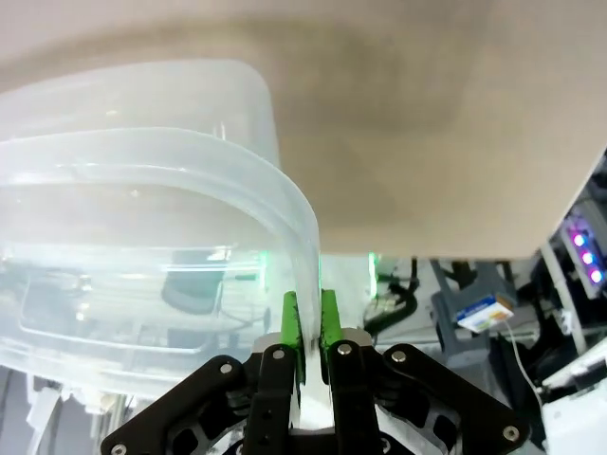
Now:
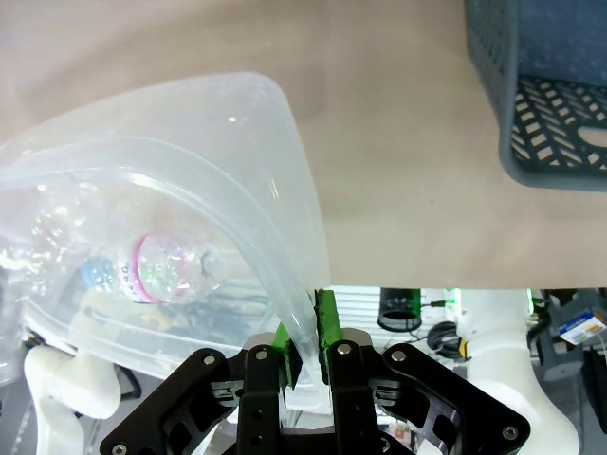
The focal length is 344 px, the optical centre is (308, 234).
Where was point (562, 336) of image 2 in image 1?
[461, 322]
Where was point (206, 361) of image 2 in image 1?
on the gripper
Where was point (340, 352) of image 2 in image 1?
on the gripper
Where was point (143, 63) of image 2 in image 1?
out of view
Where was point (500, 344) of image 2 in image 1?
hidden
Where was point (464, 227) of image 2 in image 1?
[170, 121]
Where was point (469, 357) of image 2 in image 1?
hidden
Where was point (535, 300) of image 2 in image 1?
[386, 272]
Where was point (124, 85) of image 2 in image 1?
out of view
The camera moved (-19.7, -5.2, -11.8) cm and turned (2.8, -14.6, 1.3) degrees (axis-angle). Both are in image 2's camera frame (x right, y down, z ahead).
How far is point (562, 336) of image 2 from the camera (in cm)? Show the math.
Match in image 1: (461, 322)
Lens distortion: too large to triangulate
Estimated depth ≈ 123.9 cm
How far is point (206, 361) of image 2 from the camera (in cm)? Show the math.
Match in image 1: it moves with the camera, so can't triangulate
Estimated depth ≈ 10.6 cm
